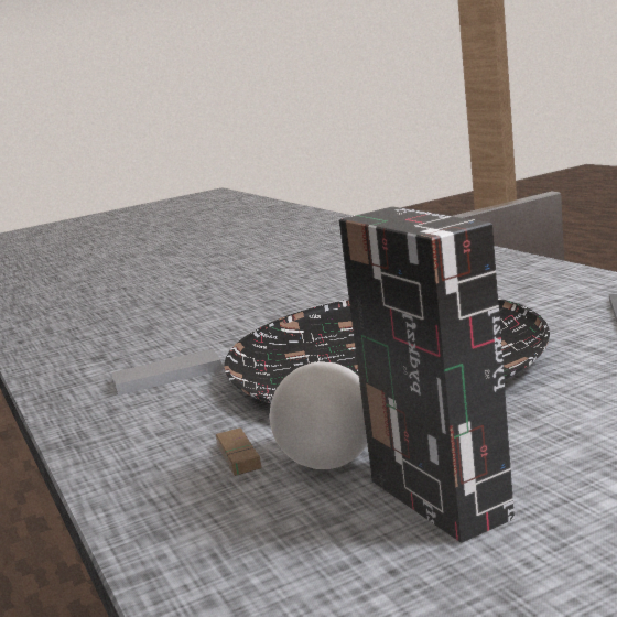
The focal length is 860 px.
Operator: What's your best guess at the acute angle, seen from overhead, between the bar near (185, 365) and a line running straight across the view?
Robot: 18 deg
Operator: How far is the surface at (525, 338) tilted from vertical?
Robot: 69 deg
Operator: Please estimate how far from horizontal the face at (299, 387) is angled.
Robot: 36 deg
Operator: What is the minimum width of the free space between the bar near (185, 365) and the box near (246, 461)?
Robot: 0.147 m
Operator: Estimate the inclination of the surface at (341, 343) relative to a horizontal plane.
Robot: 0 deg
